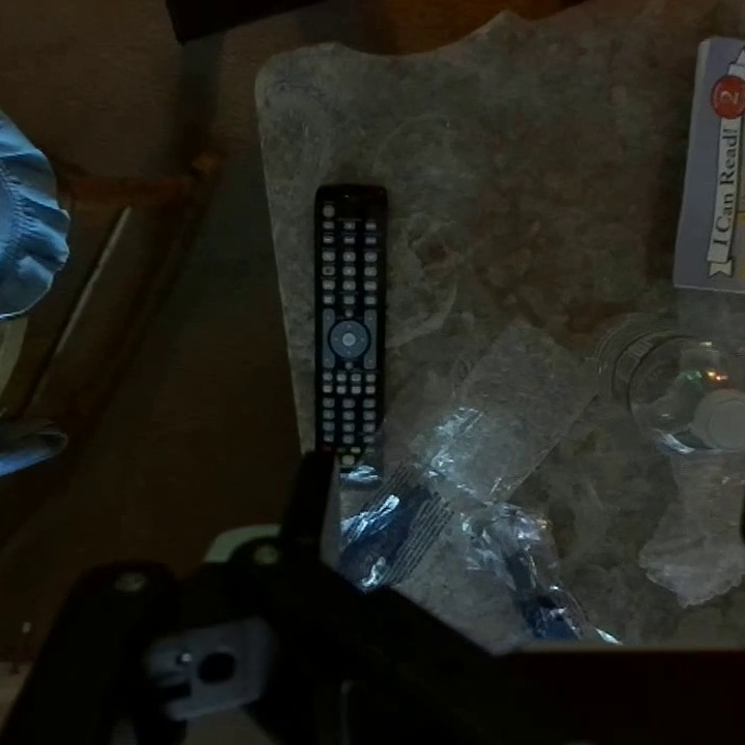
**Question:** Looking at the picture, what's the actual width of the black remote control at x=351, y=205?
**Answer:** Around 0.046m across.

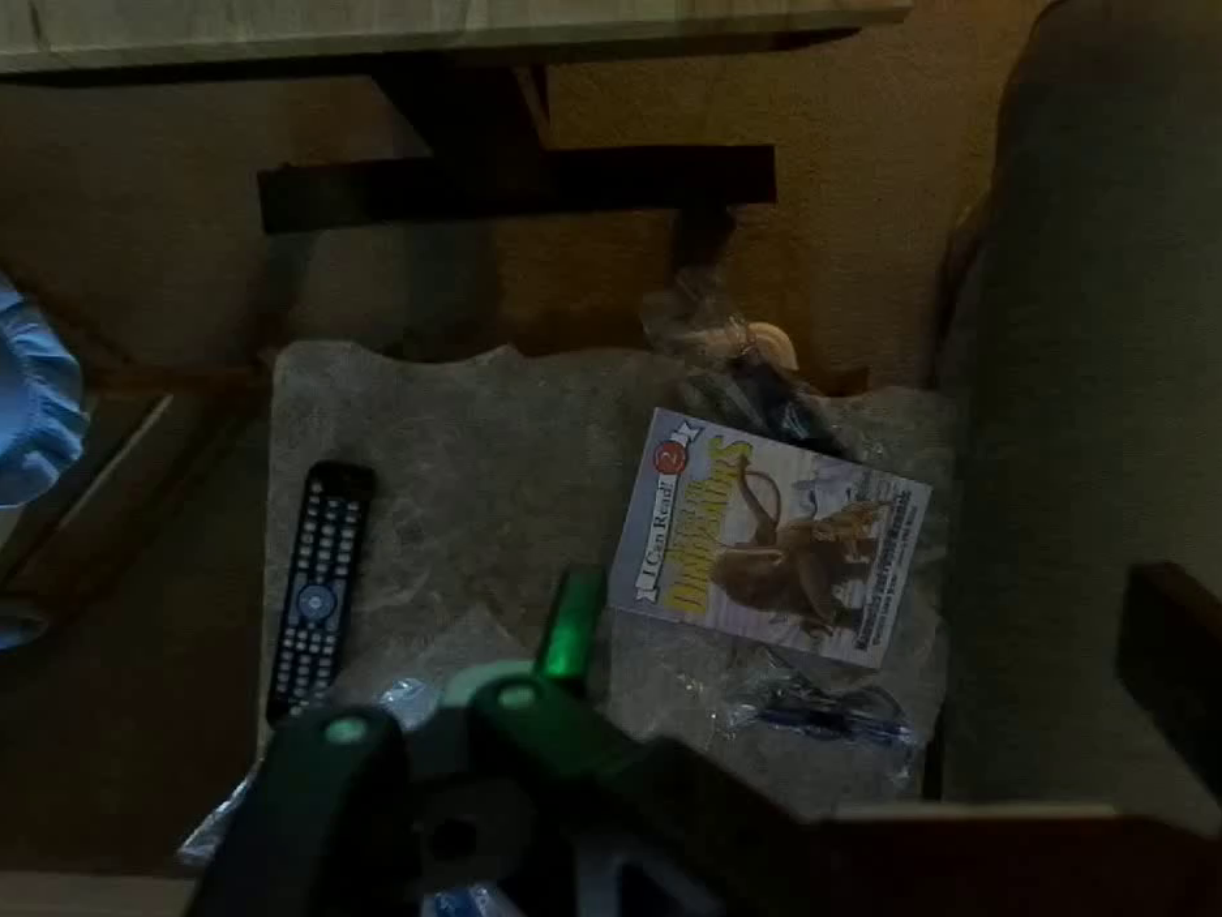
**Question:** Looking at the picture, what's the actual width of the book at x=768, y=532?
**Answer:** Around 0.153m across.

